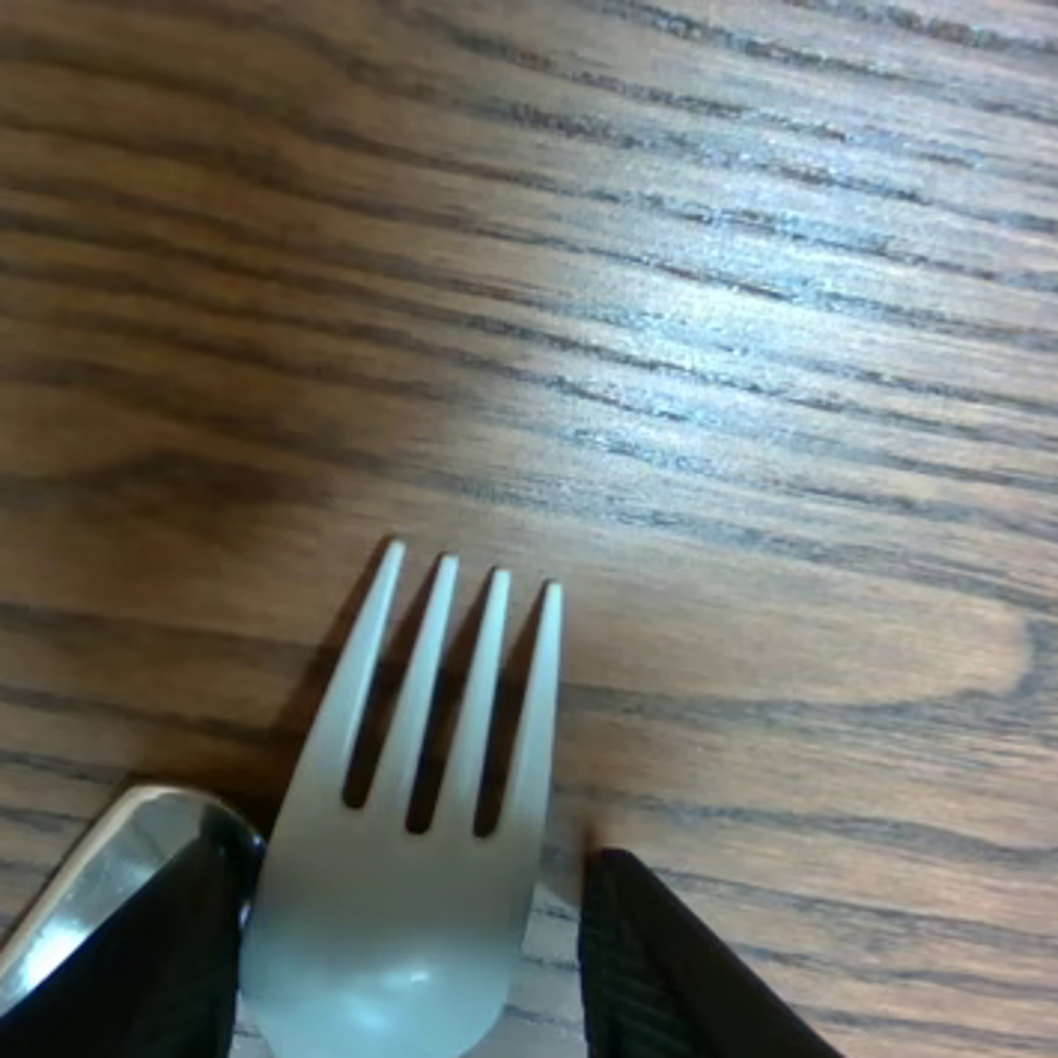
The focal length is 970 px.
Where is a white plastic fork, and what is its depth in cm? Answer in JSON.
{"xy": [388, 907], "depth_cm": 9.2}
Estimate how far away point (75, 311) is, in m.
0.085
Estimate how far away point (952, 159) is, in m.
0.082
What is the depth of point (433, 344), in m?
0.086
